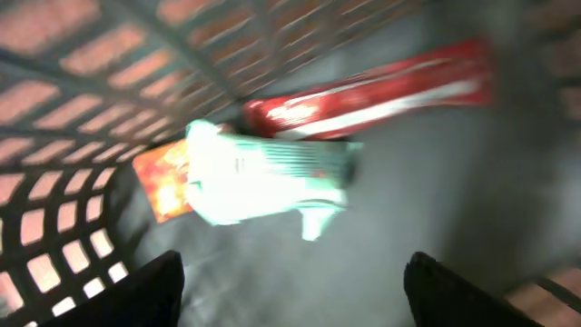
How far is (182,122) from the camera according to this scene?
0.209m

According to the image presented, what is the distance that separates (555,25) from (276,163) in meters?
0.224

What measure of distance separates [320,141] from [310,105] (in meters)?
0.027

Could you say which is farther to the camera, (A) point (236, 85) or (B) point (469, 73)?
(B) point (469, 73)

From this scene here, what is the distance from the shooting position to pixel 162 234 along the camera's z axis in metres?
0.245

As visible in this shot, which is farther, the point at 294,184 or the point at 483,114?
the point at 483,114

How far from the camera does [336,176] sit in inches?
8.15

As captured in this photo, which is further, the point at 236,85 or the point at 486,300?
the point at 236,85

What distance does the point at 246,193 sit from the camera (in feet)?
0.620

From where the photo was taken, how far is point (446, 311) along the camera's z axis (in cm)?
7.3

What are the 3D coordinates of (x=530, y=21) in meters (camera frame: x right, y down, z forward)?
(0.173, -0.104, 0.213)

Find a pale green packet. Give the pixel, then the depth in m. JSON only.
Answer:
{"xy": [263, 173], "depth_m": 0.188}

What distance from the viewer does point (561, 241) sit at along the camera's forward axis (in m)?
0.223

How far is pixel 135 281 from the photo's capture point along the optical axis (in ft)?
0.239

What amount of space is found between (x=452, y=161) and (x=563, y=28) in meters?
0.119

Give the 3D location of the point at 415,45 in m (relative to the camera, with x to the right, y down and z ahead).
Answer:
(0.093, -0.089, 0.222)

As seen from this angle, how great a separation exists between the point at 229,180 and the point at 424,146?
0.494ft

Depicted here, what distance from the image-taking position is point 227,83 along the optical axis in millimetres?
182
